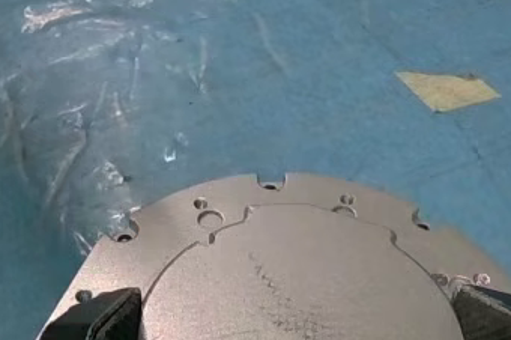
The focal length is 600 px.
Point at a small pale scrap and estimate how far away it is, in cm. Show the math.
Position in the image: (445, 92)
Opposite edges: (412, 91), (496, 97)
Size in pixels = √((496 − 412)² + (97 − 91)²) = 84 px
True size ≈ 2.8 cm
Depth = focal length × true size / size in pixels = 600 × 2.8 / 84 = 20.0 cm
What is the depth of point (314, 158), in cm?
19.3
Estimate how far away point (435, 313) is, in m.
0.098
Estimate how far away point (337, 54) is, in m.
0.229
